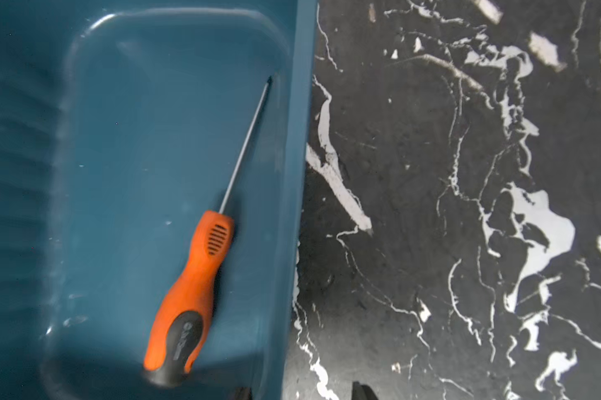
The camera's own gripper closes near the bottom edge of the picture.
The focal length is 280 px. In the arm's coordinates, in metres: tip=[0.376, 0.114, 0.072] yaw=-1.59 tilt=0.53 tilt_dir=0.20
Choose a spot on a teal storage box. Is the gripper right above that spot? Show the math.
Teal storage box: pixel (2, 204)
Where the gripper would land: (317, 346)
Gap right in the image ~ -0.167 m
Gap up in the image ~ 0.071 m
Image right, in the arm's axes = (cos(yaw), sin(yaw)) = (cos(-1.59), sin(-1.59)) = (-0.019, -1.000)
Image up, in the arm's axes = (-sin(yaw), cos(yaw)) = (1.000, -0.019)
Move = gap right * image right + gap up * image up = -0.167 * (-0.019, -1.000) + 0.071 * (1.000, -0.019) = (0.074, 0.166) m
Goal = tip + move = (0.376, 0.114) + (0.074, 0.166) = (0.450, 0.280) m
Length of the move = sqrt(0.074**2 + 0.166**2) = 0.182 m
Lined up (within 0.02 m)? 0.182 >= 0.02, so no
